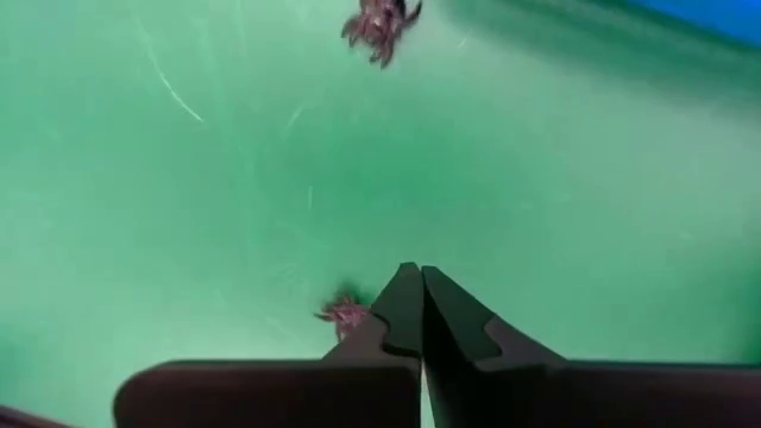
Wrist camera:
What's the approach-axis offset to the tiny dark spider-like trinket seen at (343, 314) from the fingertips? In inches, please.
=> About 2.6 inches.
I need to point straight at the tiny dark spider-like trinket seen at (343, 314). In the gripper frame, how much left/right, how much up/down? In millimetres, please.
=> The gripper should go 32 millimetres to the left and 57 millimetres down.
